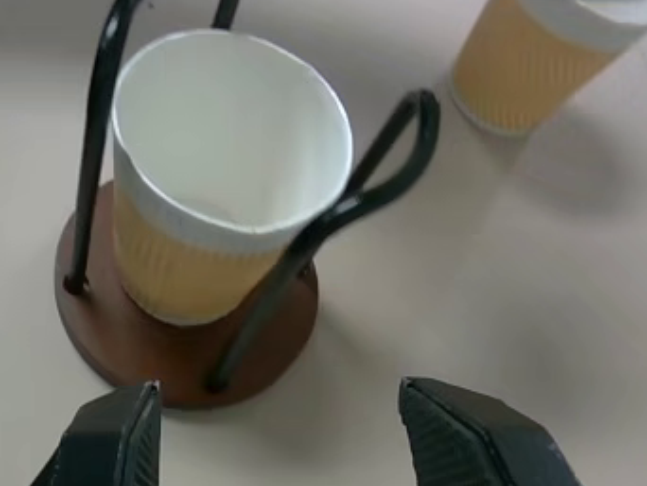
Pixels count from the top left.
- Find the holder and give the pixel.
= (174, 354)
